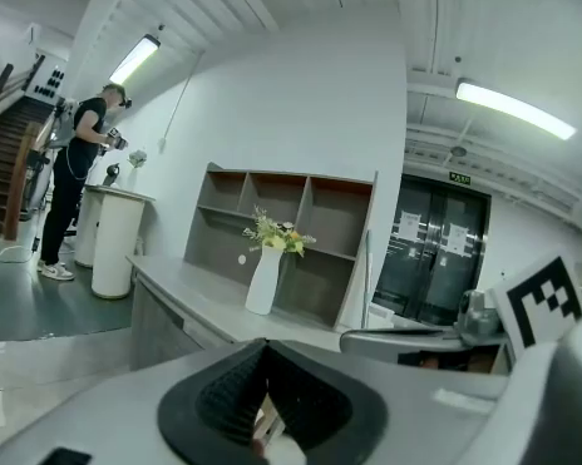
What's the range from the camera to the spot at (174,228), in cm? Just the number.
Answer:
122.7
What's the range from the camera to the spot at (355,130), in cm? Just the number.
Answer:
84.1
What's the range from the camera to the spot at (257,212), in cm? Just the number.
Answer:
61.9
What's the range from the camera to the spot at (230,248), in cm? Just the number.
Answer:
99.4
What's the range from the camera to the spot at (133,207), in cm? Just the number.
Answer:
99.5
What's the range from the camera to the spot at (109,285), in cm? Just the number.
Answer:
88.4
